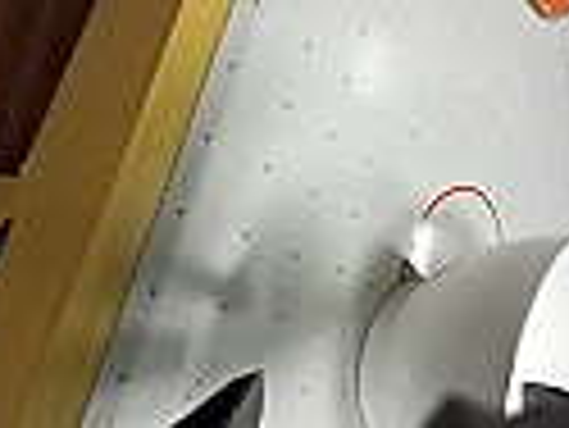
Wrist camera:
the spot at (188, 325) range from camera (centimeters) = 13.5
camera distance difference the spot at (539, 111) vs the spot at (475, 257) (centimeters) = 13.3
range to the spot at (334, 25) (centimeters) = 16.5
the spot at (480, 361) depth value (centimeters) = 12.5
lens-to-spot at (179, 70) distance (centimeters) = 10.9
